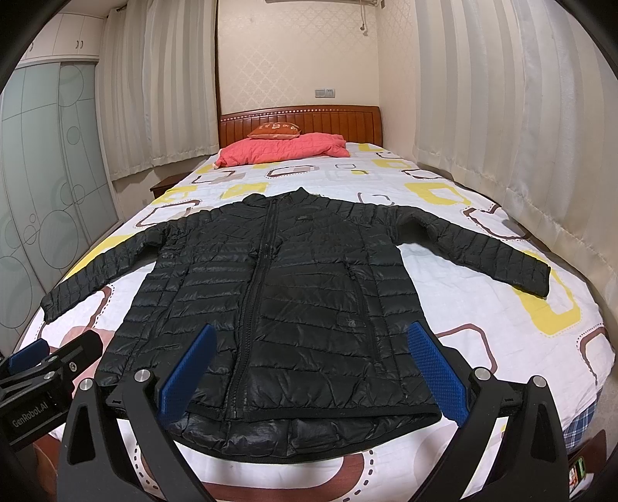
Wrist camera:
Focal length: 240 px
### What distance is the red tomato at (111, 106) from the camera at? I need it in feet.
Red tomato not found.

